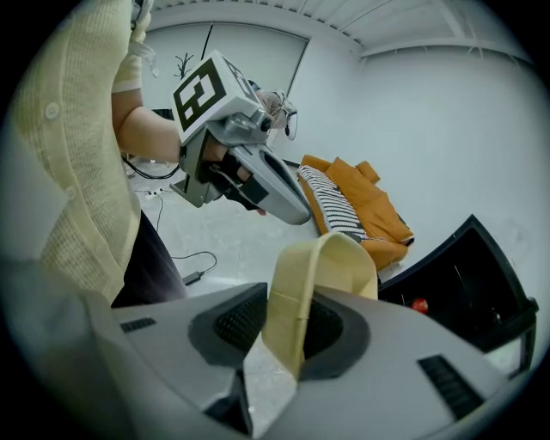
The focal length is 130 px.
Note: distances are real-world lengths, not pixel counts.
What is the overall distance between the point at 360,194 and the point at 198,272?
171.1 cm

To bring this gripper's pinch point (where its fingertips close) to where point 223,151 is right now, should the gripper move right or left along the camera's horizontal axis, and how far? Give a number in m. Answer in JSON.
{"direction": "left", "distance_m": 0.043}

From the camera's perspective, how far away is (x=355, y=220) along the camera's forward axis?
1.18 m

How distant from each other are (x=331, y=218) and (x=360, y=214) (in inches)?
16.37

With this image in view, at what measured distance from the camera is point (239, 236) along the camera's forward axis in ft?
3.61

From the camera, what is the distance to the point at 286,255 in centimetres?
10.8

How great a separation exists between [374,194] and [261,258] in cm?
128.5

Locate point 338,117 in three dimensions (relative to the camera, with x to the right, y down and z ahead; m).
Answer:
(0.962, -1.639, 1.643)

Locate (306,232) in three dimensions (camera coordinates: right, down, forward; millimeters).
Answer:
(310, 148, 1397)

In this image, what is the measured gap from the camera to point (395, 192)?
1063 mm

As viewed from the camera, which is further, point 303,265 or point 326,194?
point 326,194

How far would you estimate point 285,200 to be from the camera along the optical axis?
0.12 metres

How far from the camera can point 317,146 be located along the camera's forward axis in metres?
1.94

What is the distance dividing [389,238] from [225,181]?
126.1 centimetres

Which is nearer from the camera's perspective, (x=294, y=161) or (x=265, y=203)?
(x=265, y=203)

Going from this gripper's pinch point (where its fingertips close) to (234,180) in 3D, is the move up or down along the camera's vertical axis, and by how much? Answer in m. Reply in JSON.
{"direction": "up", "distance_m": 0.091}

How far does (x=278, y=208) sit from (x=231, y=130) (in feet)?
0.28

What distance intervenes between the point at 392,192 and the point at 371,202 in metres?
0.28

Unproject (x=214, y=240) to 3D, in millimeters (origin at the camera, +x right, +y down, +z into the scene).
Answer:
(-532, 176, 1001)

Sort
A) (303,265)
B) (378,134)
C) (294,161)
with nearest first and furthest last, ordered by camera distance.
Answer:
1. (303,265)
2. (378,134)
3. (294,161)

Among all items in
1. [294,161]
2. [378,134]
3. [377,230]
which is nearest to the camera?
[377,230]

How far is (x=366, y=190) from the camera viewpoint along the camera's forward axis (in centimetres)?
124.0

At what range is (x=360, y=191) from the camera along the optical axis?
130.6 cm

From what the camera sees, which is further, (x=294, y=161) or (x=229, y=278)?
(x=294, y=161)

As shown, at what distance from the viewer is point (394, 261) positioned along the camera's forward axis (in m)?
0.96

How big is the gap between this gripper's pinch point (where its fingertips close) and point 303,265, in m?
0.04

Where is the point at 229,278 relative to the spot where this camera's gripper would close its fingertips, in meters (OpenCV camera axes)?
(-0.346, 0.370, 0.736)
